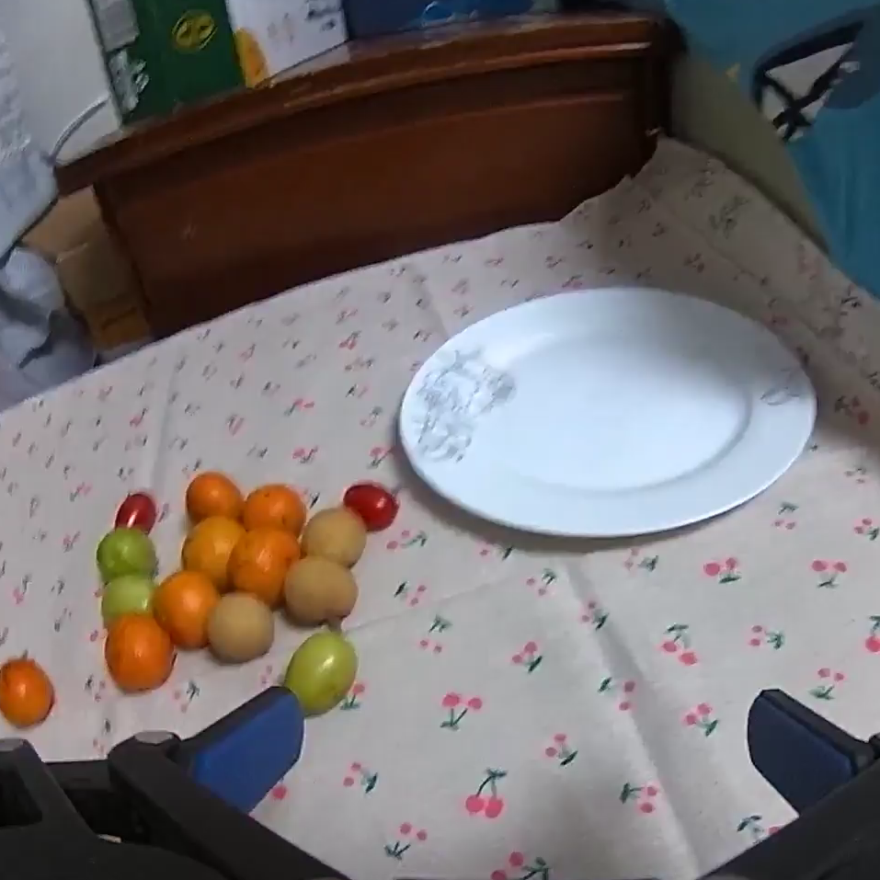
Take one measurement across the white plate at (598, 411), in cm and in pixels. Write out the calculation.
Real size ≈ 20.1 cm
Edges: (400, 428), (814, 397)
Size in pixels = sqrt((814 - 400)^2 + (428 - 397)^2) = 415 px
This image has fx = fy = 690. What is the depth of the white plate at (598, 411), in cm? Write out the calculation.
Distance from the camera = focal length * real size / size in pixels = 690 * 20.1 / 415 = 33.4 cm
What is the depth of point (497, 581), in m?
0.272
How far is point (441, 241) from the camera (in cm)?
51.0
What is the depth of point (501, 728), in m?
0.229
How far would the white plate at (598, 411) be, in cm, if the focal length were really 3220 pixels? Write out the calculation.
Distance from the camera = focal length * real size / size in pixels = 3220 * 20.1 / 415 = 156.0 cm
